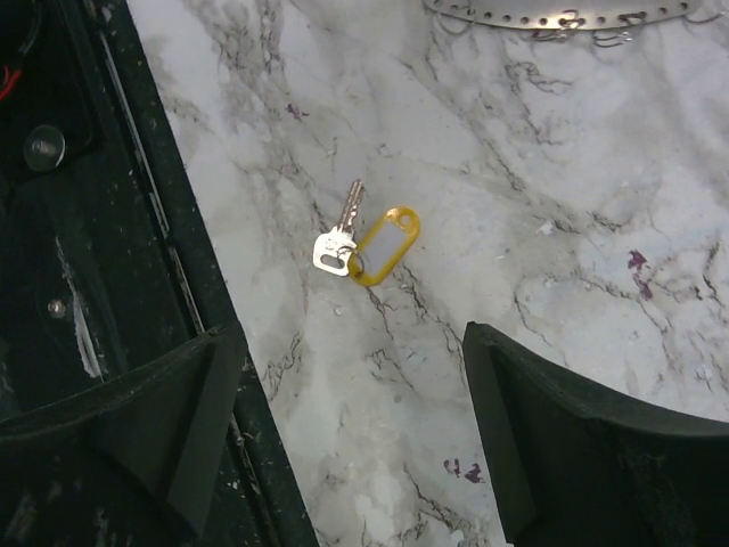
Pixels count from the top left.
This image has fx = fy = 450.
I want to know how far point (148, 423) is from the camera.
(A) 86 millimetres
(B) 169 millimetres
A

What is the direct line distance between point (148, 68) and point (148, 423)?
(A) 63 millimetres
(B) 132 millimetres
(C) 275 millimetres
C

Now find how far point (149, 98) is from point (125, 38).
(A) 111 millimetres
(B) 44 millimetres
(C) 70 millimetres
B

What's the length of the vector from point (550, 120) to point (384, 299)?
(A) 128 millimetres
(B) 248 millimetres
A

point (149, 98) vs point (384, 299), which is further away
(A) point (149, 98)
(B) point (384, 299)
A

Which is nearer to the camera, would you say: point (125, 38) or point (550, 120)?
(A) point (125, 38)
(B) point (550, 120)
B

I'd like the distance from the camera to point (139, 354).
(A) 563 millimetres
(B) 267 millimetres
B

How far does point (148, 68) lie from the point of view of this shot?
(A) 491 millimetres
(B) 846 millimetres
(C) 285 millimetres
C

